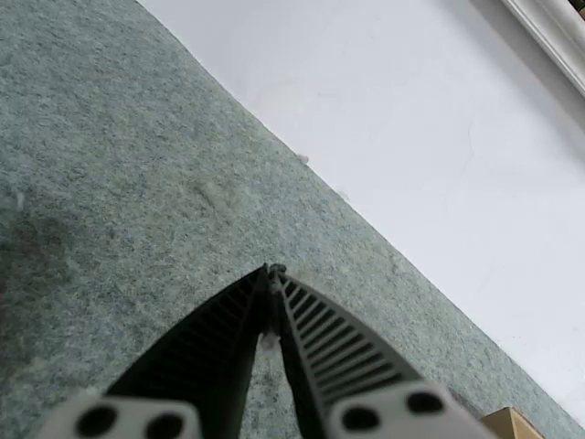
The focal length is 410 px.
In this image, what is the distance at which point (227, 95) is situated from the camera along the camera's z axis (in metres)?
0.432

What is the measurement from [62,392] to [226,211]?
0.171 metres

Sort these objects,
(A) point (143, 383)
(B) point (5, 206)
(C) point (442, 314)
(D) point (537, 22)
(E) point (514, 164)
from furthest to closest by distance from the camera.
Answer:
(C) point (442, 314)
(E) point (514, 164)
(D) point (537, 22)
(B) point (5, 206)
(A) point (143, 383)

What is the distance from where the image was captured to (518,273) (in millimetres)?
466

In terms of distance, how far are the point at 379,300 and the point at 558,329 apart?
0.843ft

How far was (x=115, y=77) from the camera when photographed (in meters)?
0.326

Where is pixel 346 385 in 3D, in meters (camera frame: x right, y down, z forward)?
(0.011, 0.033, 0.083)

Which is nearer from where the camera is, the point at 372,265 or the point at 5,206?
the point at 5,206

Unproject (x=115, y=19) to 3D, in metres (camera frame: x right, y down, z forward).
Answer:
(-0.161, -0.182, 0.377)

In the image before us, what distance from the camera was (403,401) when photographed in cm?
7.3

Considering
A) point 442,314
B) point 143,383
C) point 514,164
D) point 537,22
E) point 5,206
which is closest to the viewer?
point 143,383

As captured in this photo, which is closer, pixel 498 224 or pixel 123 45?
pixel 123 45

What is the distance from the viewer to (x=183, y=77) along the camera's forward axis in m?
0.395

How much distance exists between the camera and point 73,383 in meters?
0.176

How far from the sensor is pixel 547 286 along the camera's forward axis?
0.465 metres

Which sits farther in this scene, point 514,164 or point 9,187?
point 514,164

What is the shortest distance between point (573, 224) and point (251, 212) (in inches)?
13.16

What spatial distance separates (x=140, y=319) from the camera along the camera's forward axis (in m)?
0.214

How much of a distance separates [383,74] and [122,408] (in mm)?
392

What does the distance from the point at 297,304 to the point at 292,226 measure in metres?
0.250

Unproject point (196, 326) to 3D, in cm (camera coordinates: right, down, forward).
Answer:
(-2.3, 2.6, 10.1)

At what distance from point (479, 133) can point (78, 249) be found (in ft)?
1.196

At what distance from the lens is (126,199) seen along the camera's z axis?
0.257 meters
